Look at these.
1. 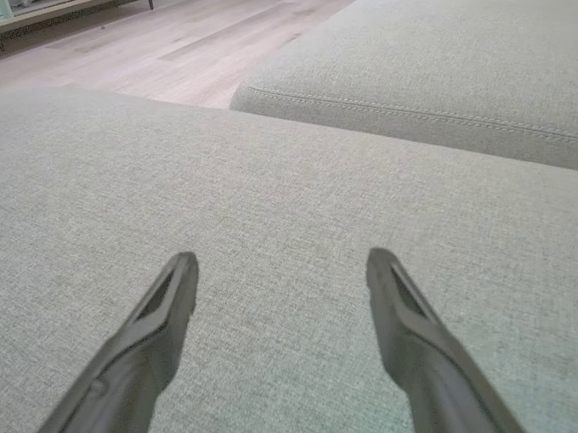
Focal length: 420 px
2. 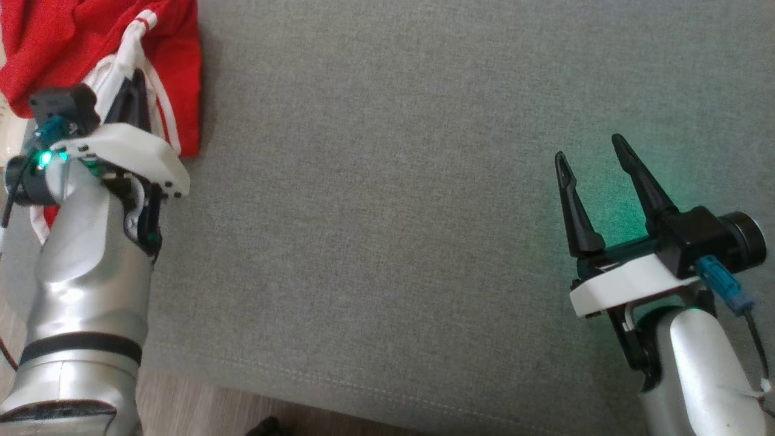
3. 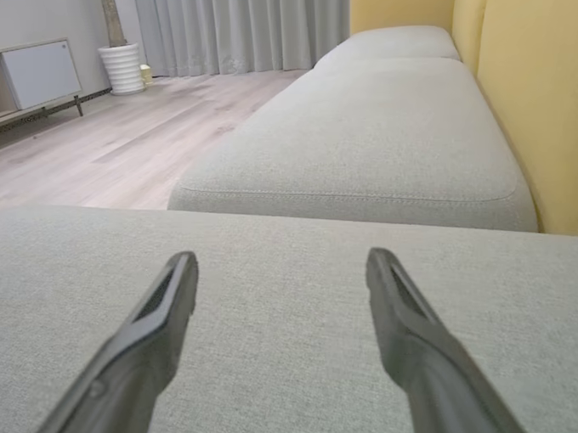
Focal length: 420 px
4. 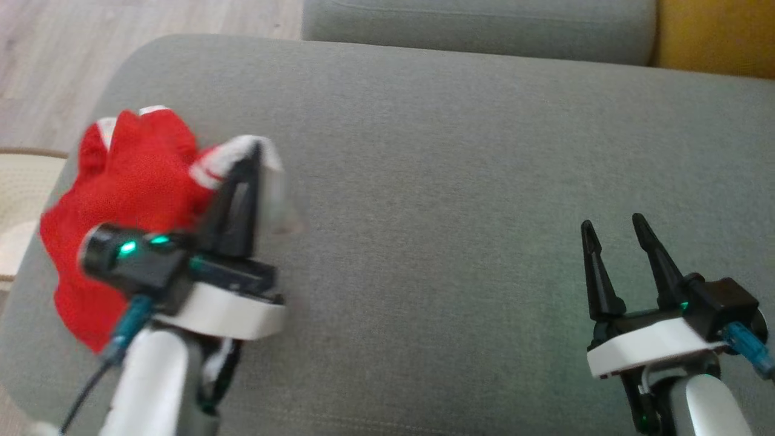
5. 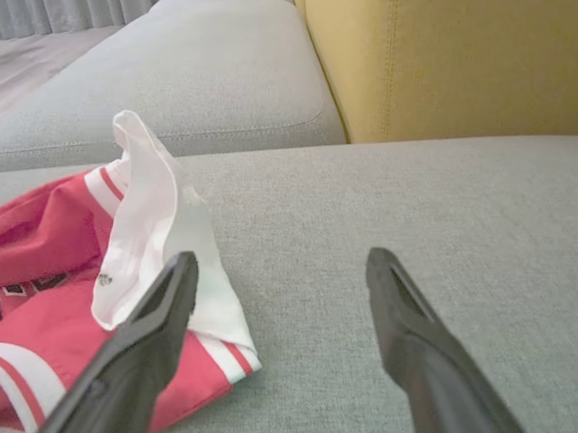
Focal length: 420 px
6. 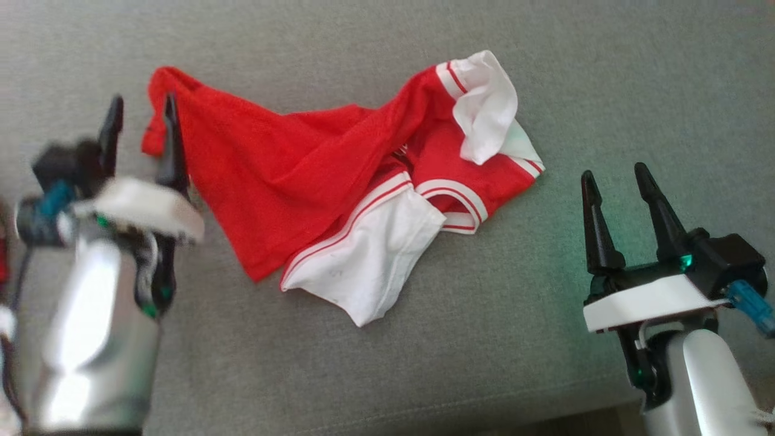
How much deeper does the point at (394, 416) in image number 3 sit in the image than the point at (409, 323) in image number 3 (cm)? 14.0
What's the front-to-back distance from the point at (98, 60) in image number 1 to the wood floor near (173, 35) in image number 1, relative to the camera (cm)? 28.8
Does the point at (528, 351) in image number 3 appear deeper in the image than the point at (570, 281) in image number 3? no
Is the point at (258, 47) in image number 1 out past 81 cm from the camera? yes
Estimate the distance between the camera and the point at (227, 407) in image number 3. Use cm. 23.6
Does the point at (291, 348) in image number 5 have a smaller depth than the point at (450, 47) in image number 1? yes
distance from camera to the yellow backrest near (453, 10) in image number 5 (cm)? 44.6
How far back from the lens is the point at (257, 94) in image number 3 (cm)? 298.6
